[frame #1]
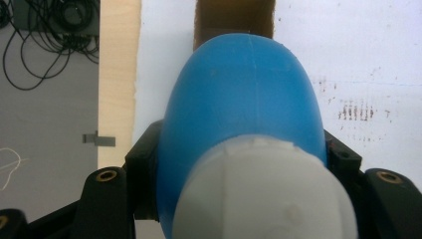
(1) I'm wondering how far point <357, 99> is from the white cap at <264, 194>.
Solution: 18.9 inches
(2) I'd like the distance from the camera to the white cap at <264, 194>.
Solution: 2.2 inches
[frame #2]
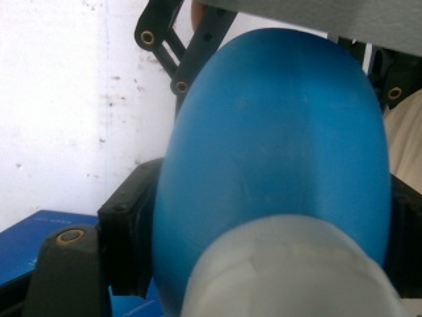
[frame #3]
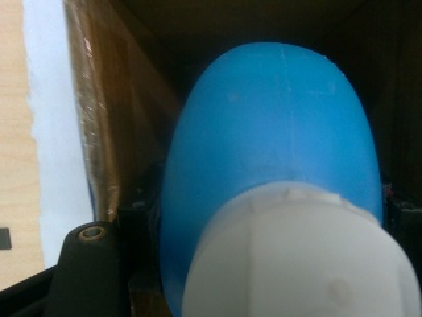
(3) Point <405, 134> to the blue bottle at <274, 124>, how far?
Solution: 2.2 inches
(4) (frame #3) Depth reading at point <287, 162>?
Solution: 2.6 inches
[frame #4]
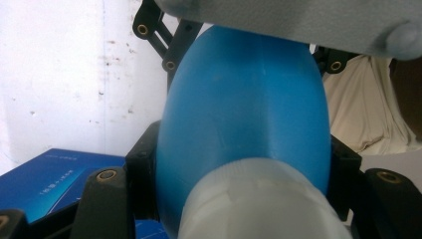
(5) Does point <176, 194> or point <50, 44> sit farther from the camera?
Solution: point <50, 44>
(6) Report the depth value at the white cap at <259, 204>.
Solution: 1.9 inches
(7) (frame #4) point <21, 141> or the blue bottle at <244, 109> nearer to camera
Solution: the blue bottle at <244, 109>
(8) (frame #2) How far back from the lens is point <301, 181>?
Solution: 2.5 inches
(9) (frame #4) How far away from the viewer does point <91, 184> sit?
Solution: 2.6 inches
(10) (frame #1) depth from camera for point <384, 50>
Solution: 16.9 inches
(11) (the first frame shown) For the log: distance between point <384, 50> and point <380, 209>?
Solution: 19.7 inches
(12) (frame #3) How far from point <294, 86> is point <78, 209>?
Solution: 9.0 inches
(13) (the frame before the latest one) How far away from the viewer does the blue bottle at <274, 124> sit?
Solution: 2.7 inches
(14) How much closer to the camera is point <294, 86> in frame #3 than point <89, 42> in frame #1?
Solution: 35.5 inches
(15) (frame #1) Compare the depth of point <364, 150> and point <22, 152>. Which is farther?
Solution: point <22, 152>
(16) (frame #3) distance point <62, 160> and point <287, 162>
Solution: 8.8 inches
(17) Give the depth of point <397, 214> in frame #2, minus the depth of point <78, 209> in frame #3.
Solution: -6.8 inches
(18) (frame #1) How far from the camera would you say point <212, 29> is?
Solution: 16.1 inches
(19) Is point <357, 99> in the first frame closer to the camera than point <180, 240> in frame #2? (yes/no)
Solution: no
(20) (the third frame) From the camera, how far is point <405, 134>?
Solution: 3.6 inches
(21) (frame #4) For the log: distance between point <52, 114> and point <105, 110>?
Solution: 3.4 inches
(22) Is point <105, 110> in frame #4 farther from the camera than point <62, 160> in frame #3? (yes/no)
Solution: yes
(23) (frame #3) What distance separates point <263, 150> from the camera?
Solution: 2.6 inches
